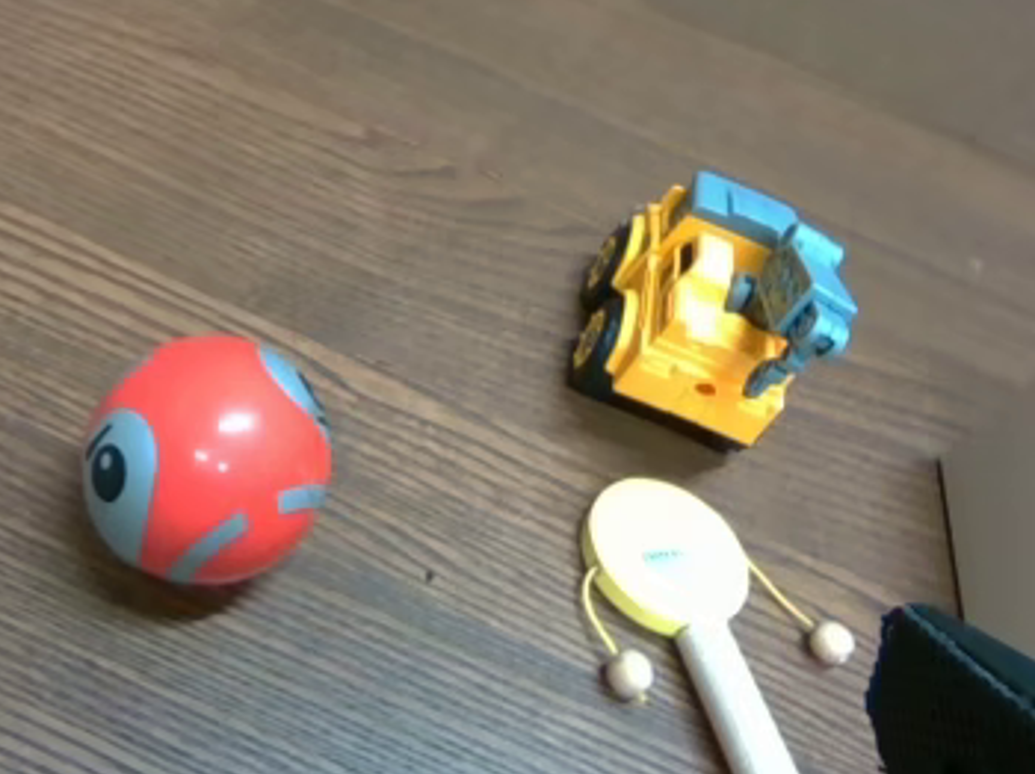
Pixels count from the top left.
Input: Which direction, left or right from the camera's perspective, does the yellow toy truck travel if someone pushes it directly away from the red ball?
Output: right
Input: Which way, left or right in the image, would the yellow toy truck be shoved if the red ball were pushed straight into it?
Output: right
